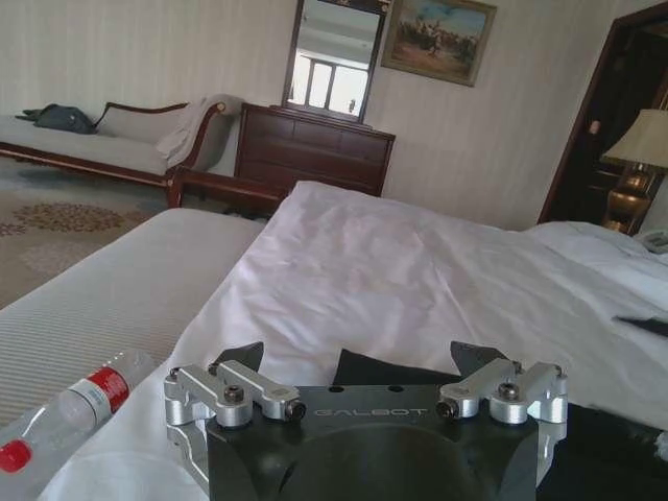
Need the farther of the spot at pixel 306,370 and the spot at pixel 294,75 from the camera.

The spot at pixel 294,75.

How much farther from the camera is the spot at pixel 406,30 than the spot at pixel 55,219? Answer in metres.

0.84 m.

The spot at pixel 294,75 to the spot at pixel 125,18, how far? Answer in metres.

1.40 m.

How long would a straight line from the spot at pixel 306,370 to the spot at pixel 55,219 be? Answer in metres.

2.59 m.

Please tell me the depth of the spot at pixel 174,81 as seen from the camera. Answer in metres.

3.39 m.

